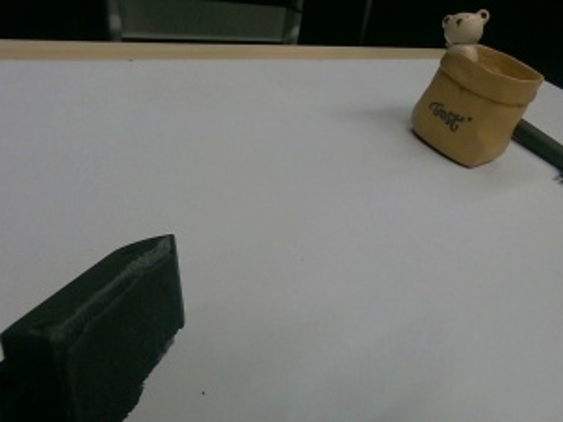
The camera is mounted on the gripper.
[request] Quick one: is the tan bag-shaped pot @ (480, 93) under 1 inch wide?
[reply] nope
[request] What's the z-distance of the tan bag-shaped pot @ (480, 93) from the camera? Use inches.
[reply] 11.7 inches
